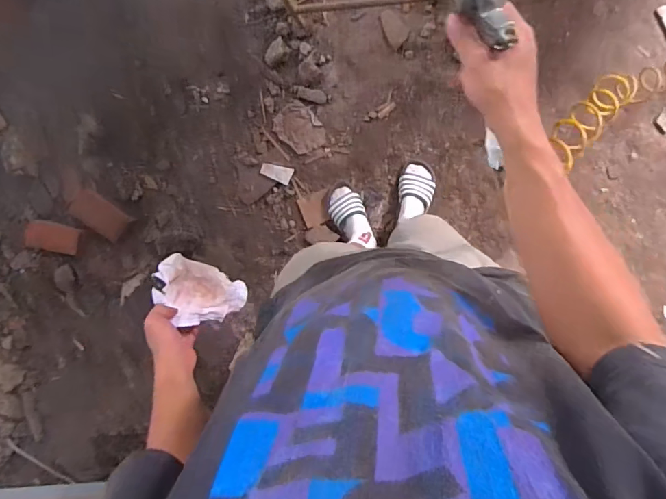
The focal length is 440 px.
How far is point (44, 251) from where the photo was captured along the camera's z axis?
1665mm

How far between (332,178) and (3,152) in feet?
3.993

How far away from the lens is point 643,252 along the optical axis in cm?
135.6

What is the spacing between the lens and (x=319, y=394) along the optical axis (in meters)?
0.347

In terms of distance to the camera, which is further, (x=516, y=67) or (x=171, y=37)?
(x=171, y=37)

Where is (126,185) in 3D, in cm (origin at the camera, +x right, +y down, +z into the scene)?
(-71.1, -22.6, 154.1)

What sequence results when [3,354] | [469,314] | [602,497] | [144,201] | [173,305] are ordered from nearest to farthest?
[602,497] < [469,314] < [173,305] < [144,201] < [3,354]

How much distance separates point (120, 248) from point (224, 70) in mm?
728

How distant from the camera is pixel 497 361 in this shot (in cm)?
38.6

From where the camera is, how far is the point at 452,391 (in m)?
0.322

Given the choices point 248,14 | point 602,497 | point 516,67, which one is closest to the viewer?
point 602,497

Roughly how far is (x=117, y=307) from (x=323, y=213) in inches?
33.02

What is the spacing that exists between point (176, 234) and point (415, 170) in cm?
85.9

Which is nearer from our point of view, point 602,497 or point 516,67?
point 602,497

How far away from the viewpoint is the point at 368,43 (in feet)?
4.614

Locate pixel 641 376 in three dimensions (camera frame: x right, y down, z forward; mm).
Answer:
(210, 86, 300)

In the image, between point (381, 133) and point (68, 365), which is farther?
point (68, 365)

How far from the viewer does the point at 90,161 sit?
153.8 cm

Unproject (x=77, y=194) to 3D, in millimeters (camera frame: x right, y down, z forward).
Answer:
(-899, -198, 1581)

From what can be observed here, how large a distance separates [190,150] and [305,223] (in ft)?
1.533

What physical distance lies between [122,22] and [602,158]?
1.670 metres

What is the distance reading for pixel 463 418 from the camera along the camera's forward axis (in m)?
0.290

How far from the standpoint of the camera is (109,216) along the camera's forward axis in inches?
62.16
